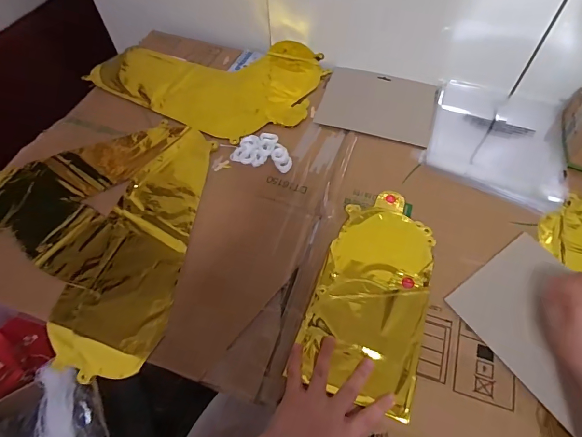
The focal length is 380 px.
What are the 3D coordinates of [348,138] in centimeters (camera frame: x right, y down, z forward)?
(9.7, -13.4, 62.0)

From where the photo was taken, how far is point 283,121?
0.640 m

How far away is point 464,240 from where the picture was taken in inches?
21.09

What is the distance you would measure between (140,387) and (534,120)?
3.828ft

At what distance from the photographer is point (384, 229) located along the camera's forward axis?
0.528m

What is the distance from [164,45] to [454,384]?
78.5 centimetres

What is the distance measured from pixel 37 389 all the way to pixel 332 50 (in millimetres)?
980

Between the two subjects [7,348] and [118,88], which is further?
[7,348]

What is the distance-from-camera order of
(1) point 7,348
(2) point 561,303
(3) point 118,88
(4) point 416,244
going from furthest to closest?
1. (1) point 7,348
2. (3) point 118,88
3. (4) point 416,244
4. (2) point 561,303

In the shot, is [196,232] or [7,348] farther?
[7,348]

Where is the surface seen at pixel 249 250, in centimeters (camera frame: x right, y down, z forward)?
(-5.5, 4.2, 52.2)

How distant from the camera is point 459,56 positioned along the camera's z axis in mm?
648

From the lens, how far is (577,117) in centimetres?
57.7

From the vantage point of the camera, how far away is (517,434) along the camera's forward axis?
0.411m

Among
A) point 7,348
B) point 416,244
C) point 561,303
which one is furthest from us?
point 7,348

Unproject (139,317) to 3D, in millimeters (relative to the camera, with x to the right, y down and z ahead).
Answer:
(-183, 118, 478)

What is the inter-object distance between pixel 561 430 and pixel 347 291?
26.5cm

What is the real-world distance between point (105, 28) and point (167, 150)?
562 mm

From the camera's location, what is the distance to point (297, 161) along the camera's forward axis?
601mm

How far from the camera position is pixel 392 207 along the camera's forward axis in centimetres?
54.4

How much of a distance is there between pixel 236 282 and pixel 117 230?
7.29 inches

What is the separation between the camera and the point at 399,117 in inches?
29.43

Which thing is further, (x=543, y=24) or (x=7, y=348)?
(x=7, y=348)
